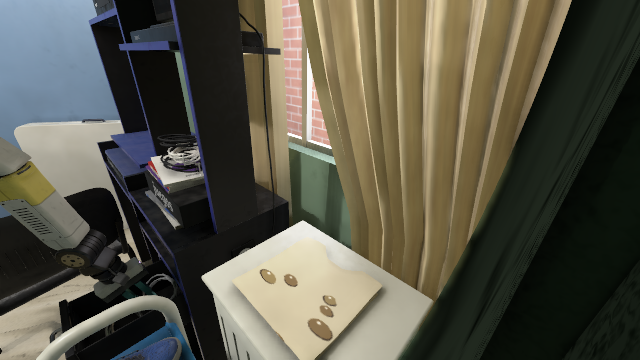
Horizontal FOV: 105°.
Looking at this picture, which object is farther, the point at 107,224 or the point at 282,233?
the point at 107,224

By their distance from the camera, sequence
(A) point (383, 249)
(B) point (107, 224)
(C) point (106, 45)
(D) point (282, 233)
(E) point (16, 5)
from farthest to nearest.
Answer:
1. (E) point (16, 5)
2. (C) point (106, 45)
3. (B) point (107, 224)
4. (D) point (282, 233)
5. (A) point (383, 249)

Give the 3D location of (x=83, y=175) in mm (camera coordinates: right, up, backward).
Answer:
(-1583, 30, -1659)

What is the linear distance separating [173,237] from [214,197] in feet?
0.573

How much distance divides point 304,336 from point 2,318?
1.779 meters

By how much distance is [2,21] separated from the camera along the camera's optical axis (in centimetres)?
134.0

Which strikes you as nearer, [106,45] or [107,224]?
[107,224]

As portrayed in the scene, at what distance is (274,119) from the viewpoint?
87.5 centimetres

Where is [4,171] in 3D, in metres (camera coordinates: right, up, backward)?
(-0.576, 0.016, -0.452)

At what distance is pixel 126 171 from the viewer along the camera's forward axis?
1.015 m

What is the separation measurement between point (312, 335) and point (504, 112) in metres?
0.531

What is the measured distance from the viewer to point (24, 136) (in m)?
1.480

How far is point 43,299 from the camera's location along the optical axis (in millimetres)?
1341

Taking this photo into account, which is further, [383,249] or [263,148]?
[263,148]

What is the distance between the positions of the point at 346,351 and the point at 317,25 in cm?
72.8

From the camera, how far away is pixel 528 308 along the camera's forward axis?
0.574m

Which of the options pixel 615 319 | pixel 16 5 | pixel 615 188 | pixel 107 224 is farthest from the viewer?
pixel 16 5

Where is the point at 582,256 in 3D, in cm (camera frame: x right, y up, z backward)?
(50.6, -14.7, -47.8)

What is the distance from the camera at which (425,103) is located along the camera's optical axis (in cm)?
54.5

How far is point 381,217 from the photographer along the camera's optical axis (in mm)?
659

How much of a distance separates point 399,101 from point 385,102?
0.141ft

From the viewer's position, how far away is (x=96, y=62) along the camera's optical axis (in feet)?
5.012

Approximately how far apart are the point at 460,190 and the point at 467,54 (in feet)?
0.870
